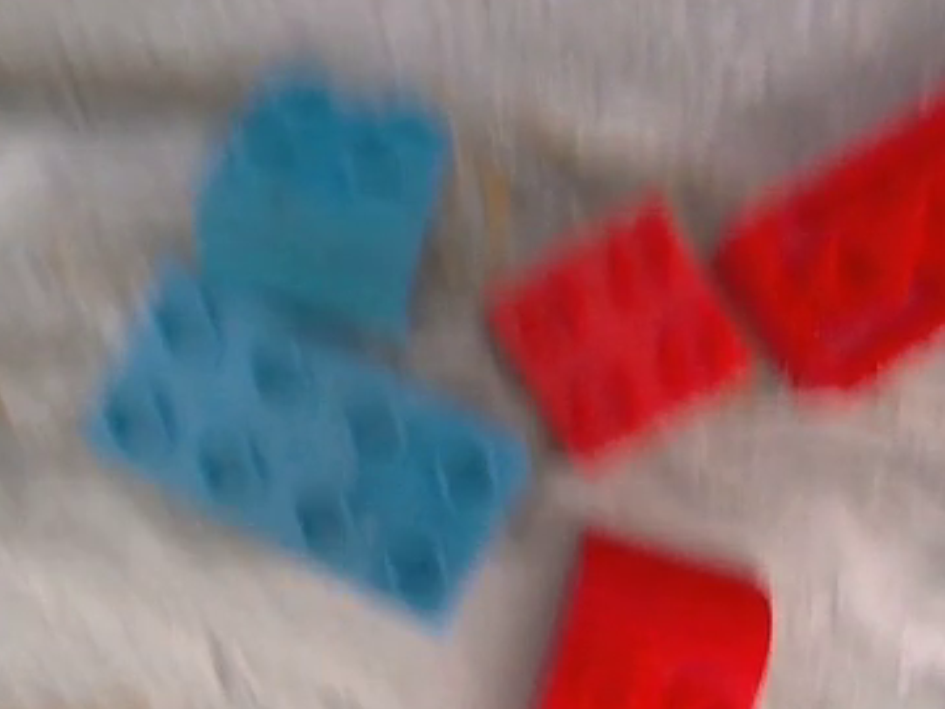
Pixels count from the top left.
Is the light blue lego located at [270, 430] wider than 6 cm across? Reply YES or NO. NO.
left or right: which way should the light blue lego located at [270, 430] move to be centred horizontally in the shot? Right.
